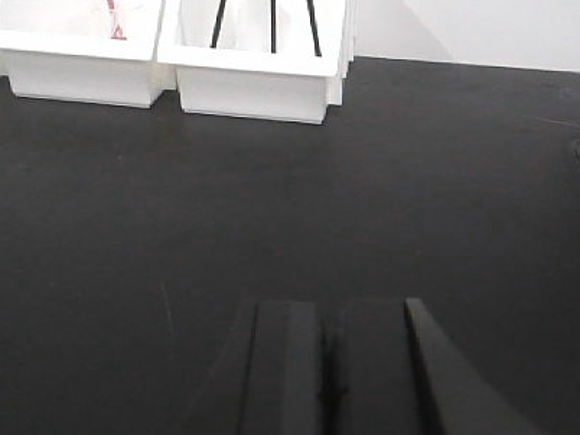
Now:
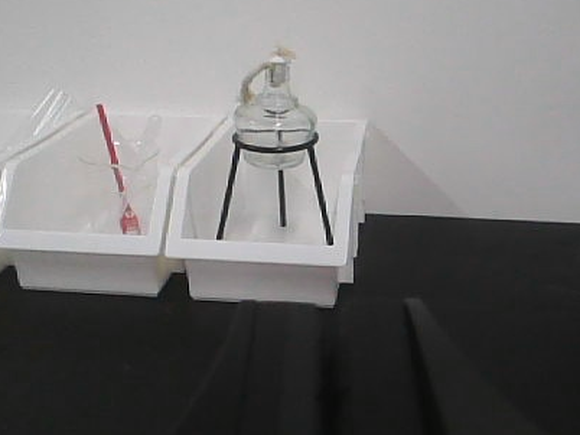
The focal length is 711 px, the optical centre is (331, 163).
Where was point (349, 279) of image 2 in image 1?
[338, 101]
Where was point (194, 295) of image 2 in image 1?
[185, 107]
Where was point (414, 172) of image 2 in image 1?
[406, 14]
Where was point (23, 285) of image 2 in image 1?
[17, 92]
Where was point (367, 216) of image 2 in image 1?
[356, 57]
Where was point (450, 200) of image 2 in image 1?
[440, 44]
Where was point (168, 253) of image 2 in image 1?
[160, 58]
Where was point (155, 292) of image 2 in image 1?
[147, 103]
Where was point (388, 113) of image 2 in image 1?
out of view
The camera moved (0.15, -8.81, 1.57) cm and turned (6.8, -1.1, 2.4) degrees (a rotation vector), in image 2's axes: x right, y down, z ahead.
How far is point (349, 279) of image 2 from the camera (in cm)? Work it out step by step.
Same point in image 1: (338, 101)
Lens distortion: small
With the camera's turn undone = (338, 101) rotated by (-6.8, 1.1, -2.4) degrees = (351, 185)
Disparity in y = 185 − 279 = -94 px
Pixels from centre = 185 − 163 = 22 px
Depth = (focal length × move down − pixels from centre × move ahead) / disparity = (711 × (-8.81) − 22 × 1.57) / (-94) = (-6263.91 − 34.54) / (-94) = -6298.45 / (-94) = 67.0 cm
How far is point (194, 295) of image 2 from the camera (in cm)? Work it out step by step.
Same point in image 1: (185, 107)
Lens distortion: small
With the camera's turn undone = (185, 107) rotated by (-6.8, 1.1, -2.4) degrees = (199, 197)
Disparity in y = 197 − 295 = -98 px
Pixels from centre = 197 − 163 = 34 px
Depth = (focal length × move down − pixels from centre × move ahead) / disparity = (711 × (-8.81) − 34 × 1.57) / (-98) = (-6263.91 − 53.38) / (-98) = -6317.29 / (-98) = 64.5 cm
